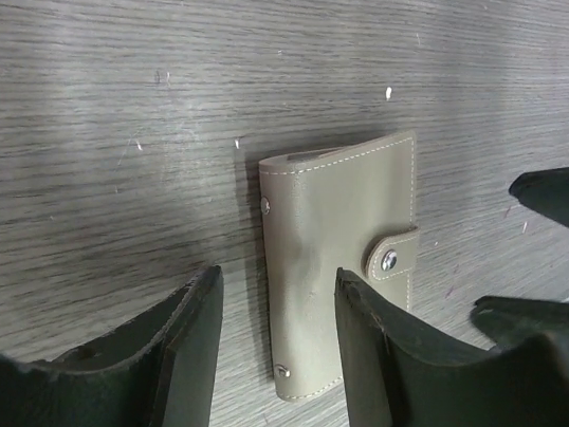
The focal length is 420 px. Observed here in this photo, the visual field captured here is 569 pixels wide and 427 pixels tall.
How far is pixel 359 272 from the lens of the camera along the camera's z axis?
17.1 centimetres

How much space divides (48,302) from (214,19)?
102 mm

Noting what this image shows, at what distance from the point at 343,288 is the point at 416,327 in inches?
1.46

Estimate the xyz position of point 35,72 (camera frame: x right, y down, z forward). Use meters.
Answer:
(-0.065, -0.037, 0.110)

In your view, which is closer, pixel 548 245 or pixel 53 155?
pixel 53 155

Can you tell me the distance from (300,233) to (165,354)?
80 mm

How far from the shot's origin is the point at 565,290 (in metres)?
0.39

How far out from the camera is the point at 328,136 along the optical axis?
0.569 ft

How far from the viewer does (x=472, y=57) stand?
8.62 inches

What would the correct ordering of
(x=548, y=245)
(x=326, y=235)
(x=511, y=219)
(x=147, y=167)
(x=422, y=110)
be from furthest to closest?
(x=548, y=245) → (x=511, y=219) → (x=422, y=110) → (x=326, y=235) → (x=147, y=167)

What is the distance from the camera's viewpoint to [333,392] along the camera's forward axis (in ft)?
0.70

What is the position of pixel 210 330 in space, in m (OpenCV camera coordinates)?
(-0.022, 0.035, 0.122)

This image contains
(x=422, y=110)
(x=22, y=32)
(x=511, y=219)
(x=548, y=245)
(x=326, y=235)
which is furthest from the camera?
(x=548, y=245)

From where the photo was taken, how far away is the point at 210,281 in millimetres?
130

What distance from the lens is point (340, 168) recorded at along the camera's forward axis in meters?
0.15

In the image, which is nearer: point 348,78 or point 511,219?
point 348,78

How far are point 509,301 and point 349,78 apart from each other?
0.343ft

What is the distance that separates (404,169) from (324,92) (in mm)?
46

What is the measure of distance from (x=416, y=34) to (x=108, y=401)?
19.3 centimetres

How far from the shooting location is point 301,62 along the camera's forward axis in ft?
0.52

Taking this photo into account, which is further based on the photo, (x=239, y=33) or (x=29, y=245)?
(x=239, y=33)

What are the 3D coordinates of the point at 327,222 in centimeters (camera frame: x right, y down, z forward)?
(1.6, 0.3, 15.4)

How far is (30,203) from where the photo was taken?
0.378 ft
